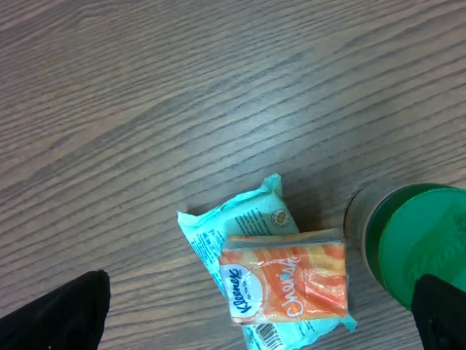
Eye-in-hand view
Nudge the pale teal packet at (253, 214) a little rightward in the picture: are the green cap at (446, 236) and the pale teal packet at (253, 214) then further apart or closer together?

closer together

If the image were flipped so that up becomes down, which side of the pale teal packet at (253, 214) would the green cap at (446, 236) be on, left or right?

right

